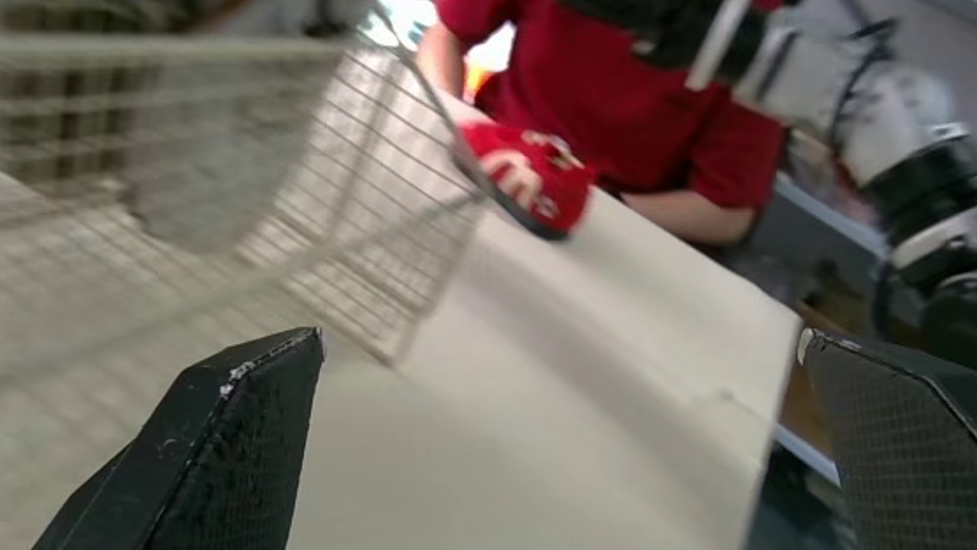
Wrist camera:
Ignore everything else; how wide is the red shoe?

It measures about 7.7 cm.

In this picture, how far from the camera is the red shoe?

I'd say 57.8 cm.

